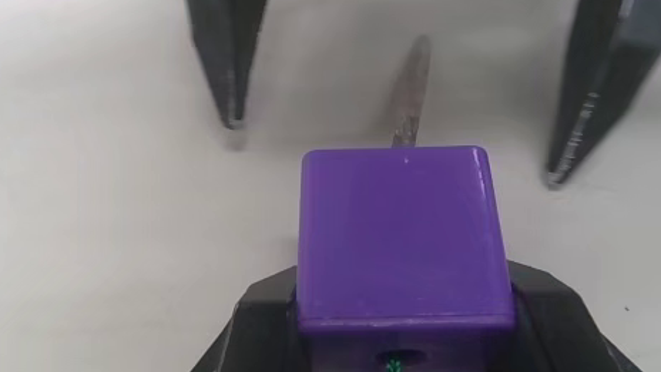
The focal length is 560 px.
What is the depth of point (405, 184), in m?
0.08
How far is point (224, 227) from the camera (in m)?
0.11
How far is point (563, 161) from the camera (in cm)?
10.4
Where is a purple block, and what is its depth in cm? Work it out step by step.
Location: (405, 251)
Edges: (297, 267), (507, 263)
Size in the image = sqrt((507 - 297)^2 + (267 - 263)^2) = 210 px
Real size: about 2.9 cm
Distance from the camera = focal length * real size / size in the image = 560 * 2.9 / 210 = 7.7 cm
